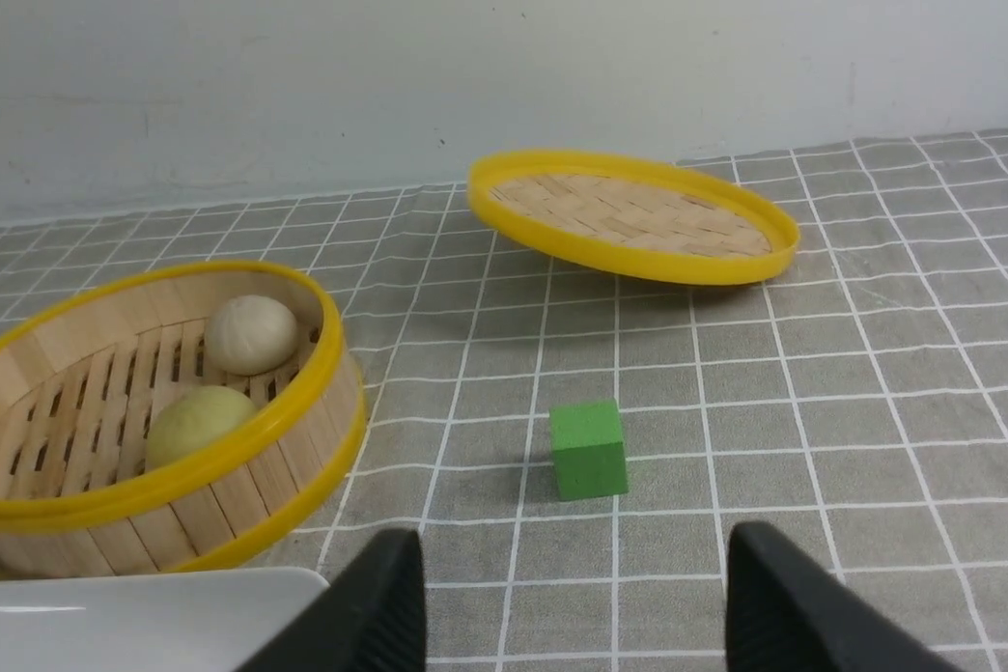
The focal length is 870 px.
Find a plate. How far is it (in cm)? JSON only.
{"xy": [636, 218], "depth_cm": 62.7}
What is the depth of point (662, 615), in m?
0.370
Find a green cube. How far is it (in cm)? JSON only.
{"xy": [584, 423], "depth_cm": 42.7}
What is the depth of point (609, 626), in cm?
37.0
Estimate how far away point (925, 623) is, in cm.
34.8
